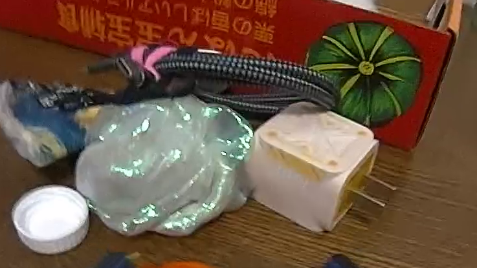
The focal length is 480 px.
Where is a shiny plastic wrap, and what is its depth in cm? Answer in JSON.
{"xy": [158, 166], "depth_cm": 16.6}
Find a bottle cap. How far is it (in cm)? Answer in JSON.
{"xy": [50, 218], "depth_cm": 17.8}
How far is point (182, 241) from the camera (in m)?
0.19
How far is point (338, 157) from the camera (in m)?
0.18
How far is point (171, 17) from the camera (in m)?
0.26
